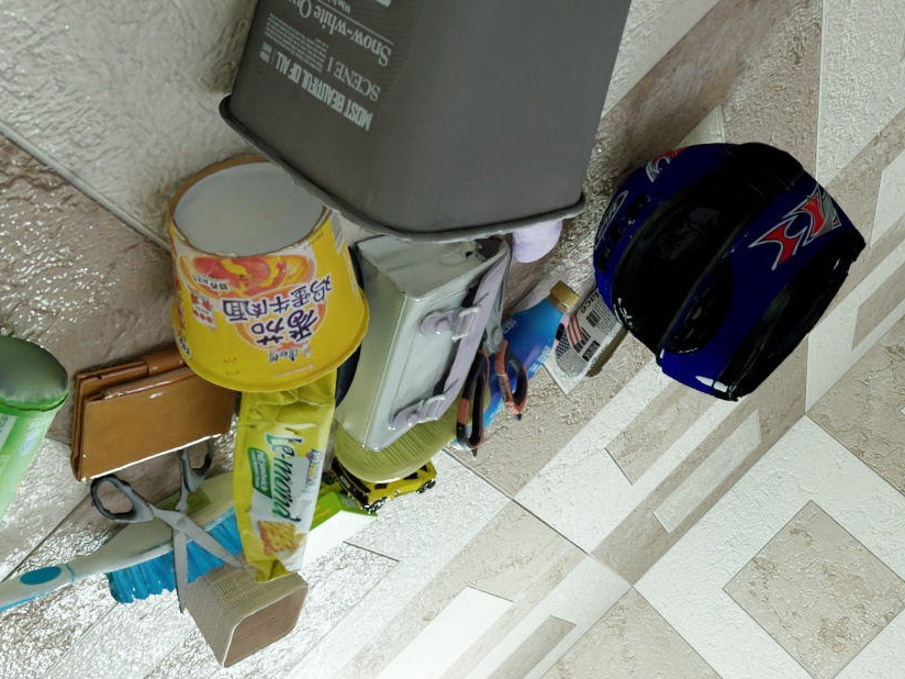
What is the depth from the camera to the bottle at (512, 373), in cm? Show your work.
Edges: (558, 281), (472, 454)
Real size parallel to the image plane ≈ 21.7 cm
Size in the image = √((558 − 472)² + (454 − 281)²) = 193 px
Focal length ≈ 1010 px
Distance = focal length × real size / size in the image = 1010 × 21.7 / 193 = 113.6 cm
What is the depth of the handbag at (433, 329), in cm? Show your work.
Edges: (380, 235), (380, 450)
Real size parallel to the image plane ≈ 19.8 cm
Size in the image = 450 − 235 = 215 px
Distance = focal length × real size / size in the image = 1010 × 19.8 / 215 = 93.0 cm
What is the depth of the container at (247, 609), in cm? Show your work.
Edges: (202, 635), (302, 577)
Real size parallel to the image plane ≈ 11.4 cm
Size in the image = √((302 − 202)² + (635 − 577)²) = 116 px
Distance = focal length × real size / size in the image = 1010 × 11.4 / 116 = 99.3 cm
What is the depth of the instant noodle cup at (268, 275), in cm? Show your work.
Edges: (259, 156), (259, 391)
Real size parallel to the image plane ≈ 16.0 cm
Size in the image = 391 − 156 = 235 px
Distance = focal length × real size / size in the image = 1010 × 16.0 / 235 = 68.8 cm
